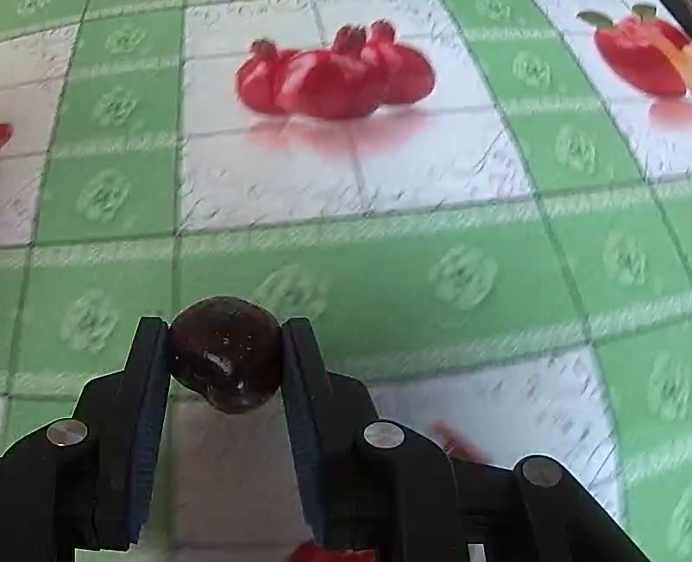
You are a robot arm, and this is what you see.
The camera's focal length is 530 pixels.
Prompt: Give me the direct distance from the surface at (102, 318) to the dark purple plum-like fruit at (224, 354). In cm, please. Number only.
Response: 7.8

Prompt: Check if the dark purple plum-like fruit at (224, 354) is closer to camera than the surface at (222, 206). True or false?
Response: true

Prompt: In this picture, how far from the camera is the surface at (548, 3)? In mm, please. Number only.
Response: 253

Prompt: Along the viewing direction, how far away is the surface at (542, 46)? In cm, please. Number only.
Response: 23.5

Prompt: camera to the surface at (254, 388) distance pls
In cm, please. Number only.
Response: 11.0

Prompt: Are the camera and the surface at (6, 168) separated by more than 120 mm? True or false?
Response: true

